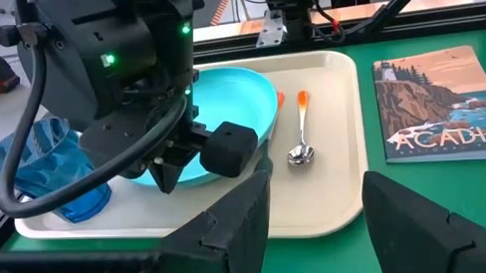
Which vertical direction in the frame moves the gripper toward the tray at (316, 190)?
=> down
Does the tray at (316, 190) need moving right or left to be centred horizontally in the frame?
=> left
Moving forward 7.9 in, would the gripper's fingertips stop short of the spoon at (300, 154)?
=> yes
